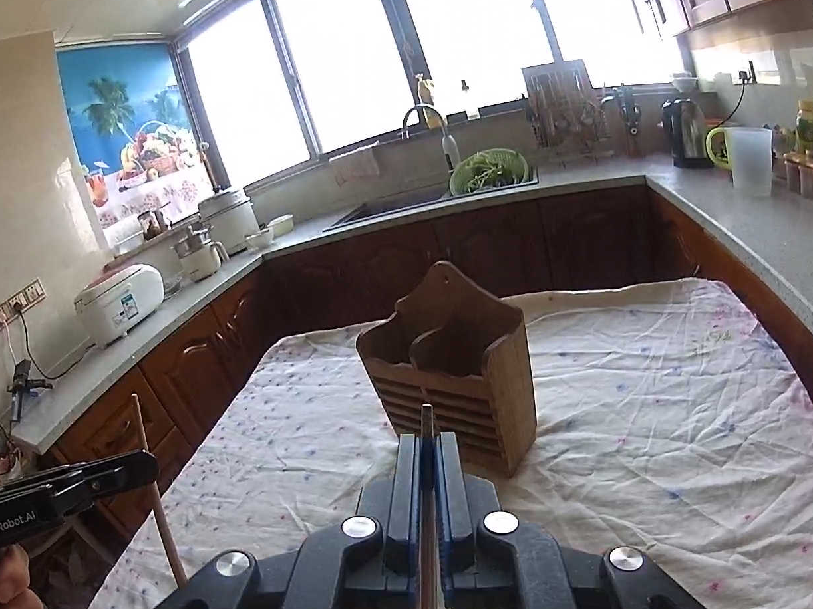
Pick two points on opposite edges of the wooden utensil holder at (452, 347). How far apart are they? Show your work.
Real size ≈ 18.3 cm
Edge pixels: (384, 321), (535, 421)
Apparent size = √((535 − 384)² + (421 − 321)²) = 181 px
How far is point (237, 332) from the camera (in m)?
1.398
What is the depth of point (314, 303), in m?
1.614
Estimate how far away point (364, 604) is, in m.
0.065
